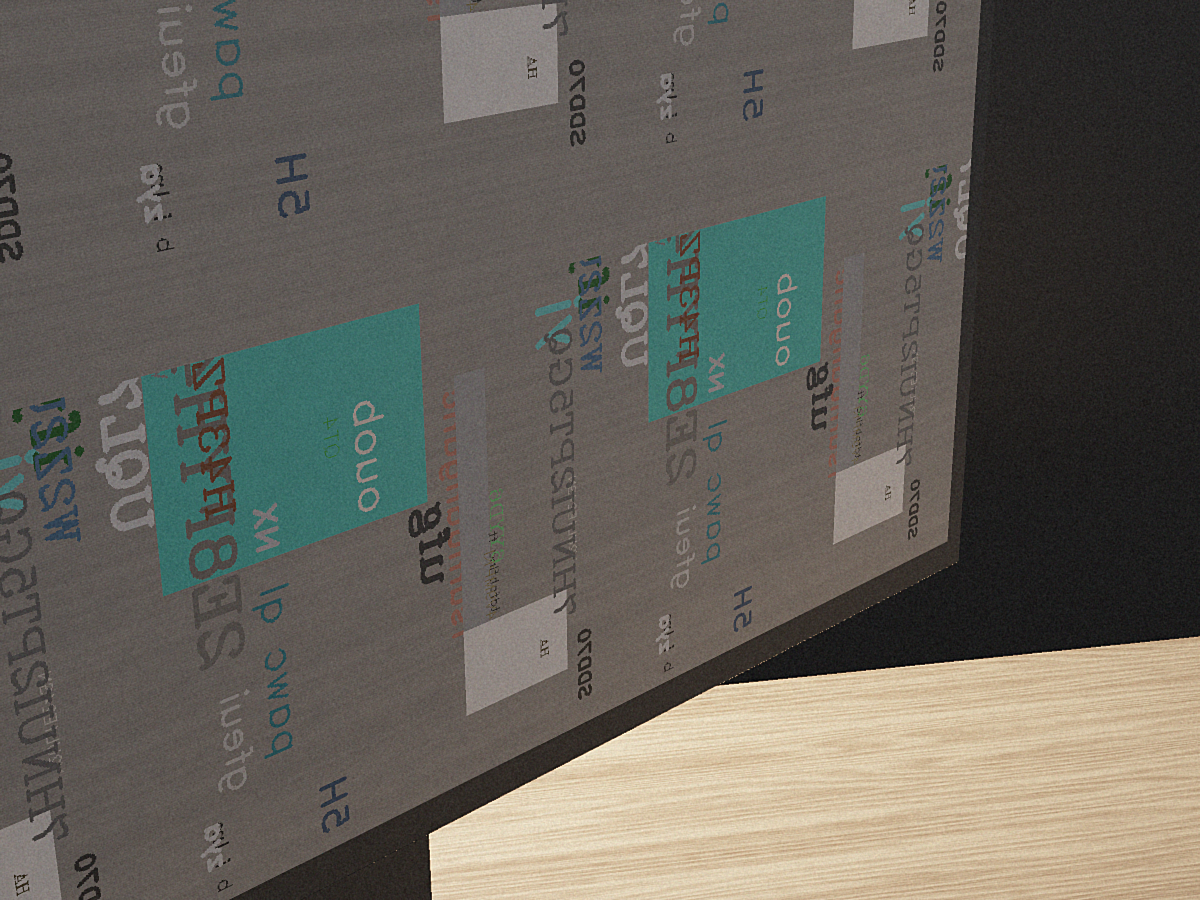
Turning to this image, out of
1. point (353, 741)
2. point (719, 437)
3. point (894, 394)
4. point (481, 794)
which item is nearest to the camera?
point (353, 741)

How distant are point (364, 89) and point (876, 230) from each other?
219 mm

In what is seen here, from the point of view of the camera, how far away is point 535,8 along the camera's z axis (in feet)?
1.552

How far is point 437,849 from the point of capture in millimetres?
756

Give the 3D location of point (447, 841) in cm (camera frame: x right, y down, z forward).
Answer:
(-6.3, 16.1, 76.2)

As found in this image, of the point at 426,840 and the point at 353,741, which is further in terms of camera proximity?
the point at 426,840

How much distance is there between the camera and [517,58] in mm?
473

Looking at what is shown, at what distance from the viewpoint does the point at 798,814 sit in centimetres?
77.9

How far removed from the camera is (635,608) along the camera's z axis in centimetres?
56.1

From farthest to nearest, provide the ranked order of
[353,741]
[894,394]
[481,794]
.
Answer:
[894,394] → [481,794] → [353,741]

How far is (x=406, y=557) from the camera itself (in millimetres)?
487

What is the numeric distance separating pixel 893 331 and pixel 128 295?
0.297 m

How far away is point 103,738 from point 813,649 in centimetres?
77.2

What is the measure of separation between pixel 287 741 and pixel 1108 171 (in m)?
0.760

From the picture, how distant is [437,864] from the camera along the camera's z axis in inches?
29.36

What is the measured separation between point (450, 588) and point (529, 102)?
131 millimetres

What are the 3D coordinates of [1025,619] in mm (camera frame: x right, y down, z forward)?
(272, 108, 1183)

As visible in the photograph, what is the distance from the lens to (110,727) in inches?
17.01

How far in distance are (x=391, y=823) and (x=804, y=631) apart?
0.594ft

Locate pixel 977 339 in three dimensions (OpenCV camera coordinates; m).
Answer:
(0.226, -0.066, 1.108)

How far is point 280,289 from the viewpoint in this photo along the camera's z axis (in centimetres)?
43.7
